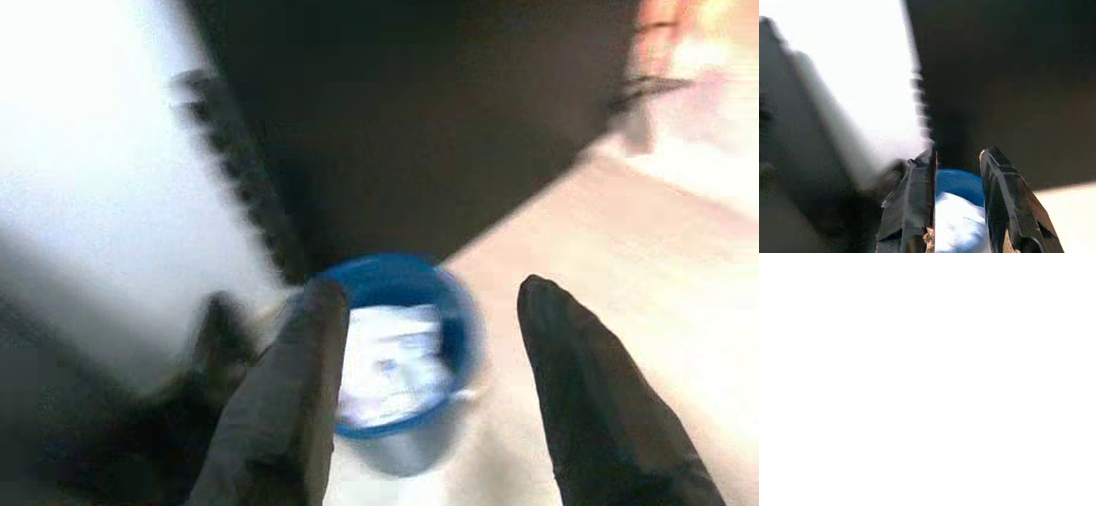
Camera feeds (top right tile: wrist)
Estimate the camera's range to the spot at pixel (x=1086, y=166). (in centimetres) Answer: I'd say 82.6 centimetres.
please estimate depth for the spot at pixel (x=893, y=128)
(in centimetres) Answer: It's about 88.3 centimetres away.
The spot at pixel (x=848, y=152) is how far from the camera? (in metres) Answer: 0.936 metres or so.
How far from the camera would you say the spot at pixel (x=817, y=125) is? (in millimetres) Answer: Roughly 853 millimetres.
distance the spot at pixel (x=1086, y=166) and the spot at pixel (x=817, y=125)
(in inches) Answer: ~36.5 inches
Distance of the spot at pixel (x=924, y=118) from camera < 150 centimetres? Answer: yes
